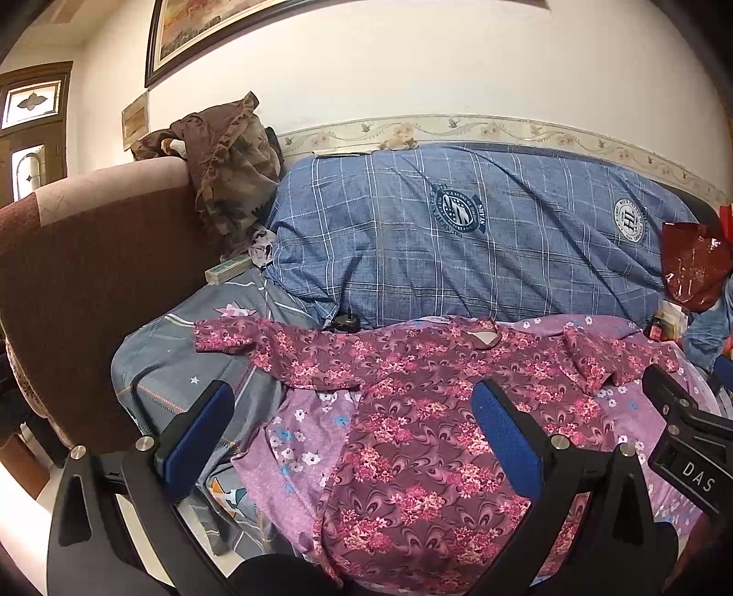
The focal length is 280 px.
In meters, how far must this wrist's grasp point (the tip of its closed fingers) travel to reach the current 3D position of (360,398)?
0.363

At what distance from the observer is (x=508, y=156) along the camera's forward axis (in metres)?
0.597

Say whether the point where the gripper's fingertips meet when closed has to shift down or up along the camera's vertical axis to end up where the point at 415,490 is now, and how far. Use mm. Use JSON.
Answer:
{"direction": "down", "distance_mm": 210}

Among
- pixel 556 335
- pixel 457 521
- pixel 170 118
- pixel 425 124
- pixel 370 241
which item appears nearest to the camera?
pixel 457 521

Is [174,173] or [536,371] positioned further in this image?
[174,173]

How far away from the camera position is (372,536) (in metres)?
0.252

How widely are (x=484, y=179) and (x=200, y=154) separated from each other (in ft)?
2.347

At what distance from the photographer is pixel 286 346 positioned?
0.571 metres

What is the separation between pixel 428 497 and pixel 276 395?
0.315 metres

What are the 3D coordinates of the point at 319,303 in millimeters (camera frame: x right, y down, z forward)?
(-83, 8, 717)

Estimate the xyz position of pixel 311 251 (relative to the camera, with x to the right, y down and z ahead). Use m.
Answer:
(-0.106, -0.125, 0.723)

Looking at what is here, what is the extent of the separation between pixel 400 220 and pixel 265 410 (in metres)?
0.506

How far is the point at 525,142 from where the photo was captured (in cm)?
69.6

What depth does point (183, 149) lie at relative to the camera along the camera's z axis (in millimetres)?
566

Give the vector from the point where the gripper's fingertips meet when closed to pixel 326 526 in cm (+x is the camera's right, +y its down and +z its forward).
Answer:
(-3.0, 23.9, 13.0)

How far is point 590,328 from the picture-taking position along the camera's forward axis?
0.488 m

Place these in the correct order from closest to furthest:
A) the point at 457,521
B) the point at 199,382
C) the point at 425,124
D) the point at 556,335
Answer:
the point at 457,521, the point at 199,382, the point at 556,335, the point at 425,124

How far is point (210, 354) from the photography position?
0.467 meters

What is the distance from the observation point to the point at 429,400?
1.425 feet

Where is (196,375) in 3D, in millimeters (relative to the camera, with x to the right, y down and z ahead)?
(-265, 128, 417)

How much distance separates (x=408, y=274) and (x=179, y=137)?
0.709 meters

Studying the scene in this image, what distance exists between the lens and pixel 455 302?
0.636 m

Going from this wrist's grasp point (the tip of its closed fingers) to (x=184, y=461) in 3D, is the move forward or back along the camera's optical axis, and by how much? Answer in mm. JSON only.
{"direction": "back", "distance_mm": 66}

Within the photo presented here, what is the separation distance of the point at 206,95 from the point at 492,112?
3.812ft

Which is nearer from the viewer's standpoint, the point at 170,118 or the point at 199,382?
the point at 199,382

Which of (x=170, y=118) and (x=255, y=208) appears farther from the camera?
(x=170, y=118)

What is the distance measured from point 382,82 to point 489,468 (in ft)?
3.503
